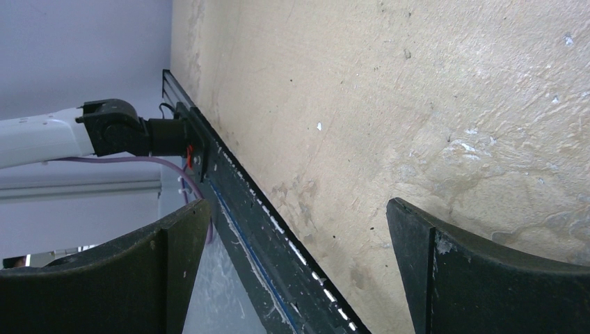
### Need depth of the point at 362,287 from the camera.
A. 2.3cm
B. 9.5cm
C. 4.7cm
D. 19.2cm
D.

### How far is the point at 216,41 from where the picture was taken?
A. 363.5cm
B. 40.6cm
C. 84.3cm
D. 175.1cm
B.

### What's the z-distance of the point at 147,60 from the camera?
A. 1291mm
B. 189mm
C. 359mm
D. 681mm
D.

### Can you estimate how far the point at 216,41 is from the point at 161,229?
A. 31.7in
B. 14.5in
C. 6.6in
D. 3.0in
B.

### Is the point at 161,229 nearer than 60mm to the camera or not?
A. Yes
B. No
B.

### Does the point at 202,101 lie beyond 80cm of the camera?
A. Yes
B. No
B.

